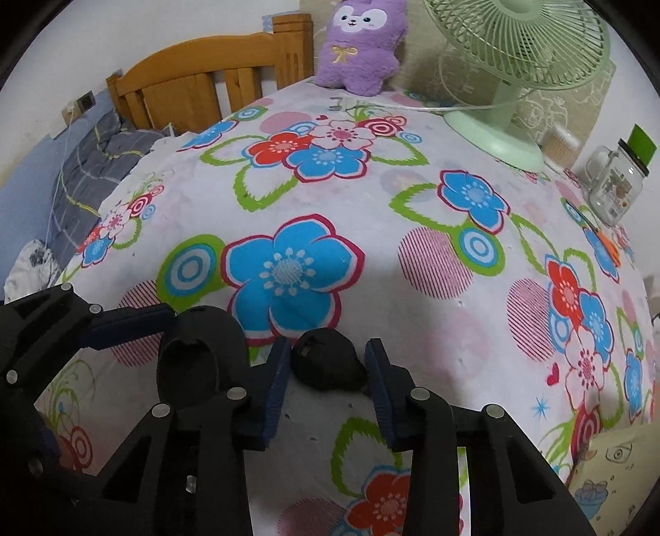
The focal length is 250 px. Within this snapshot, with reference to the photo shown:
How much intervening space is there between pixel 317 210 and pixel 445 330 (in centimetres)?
11.6

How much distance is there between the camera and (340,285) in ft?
0.48

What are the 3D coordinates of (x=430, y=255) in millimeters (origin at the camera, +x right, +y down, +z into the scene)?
(67, -18, 158)

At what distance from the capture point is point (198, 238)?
0.16 m

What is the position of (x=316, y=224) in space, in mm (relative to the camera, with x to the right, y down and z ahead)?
(-8, -39, 169)

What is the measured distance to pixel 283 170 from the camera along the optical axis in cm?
20.1

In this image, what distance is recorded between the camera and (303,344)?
12.1cm

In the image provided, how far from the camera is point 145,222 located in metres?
0.17

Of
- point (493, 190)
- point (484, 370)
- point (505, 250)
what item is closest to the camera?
point (484, 370)

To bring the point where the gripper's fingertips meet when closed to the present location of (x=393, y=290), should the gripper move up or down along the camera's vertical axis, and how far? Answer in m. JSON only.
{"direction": "up", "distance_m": 0.032}

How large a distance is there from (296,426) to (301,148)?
0.747 feet

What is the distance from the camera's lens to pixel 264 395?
0.258ft

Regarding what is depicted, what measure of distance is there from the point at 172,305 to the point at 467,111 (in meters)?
0.42

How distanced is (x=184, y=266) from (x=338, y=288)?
4.06 inches

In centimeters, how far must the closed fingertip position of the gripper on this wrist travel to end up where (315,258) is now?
5.8

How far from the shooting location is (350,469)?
96mm

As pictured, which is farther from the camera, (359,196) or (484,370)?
(359,196)

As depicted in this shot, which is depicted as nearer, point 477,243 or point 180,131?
point 477,243

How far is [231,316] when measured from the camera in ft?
0.43

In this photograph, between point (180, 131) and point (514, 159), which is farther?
point (180, 131)

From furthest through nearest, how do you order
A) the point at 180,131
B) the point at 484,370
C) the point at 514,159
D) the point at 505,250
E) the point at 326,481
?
1. the point at 180,131
2. the point at 514,159
3. the point at 505,250
4. the point at 484,370
5. the point at 326,481

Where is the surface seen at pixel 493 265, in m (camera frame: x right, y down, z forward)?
(0.119, -0.012, 0.155)

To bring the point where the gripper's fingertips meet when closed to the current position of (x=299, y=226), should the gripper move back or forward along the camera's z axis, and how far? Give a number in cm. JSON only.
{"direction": "forward", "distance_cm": 3.8}

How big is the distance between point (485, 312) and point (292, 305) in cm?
11.9

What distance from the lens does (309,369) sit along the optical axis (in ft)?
0.38

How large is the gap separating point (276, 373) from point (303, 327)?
4.4 cm

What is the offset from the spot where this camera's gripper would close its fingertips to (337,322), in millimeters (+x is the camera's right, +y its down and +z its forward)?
(4, -15, 5)
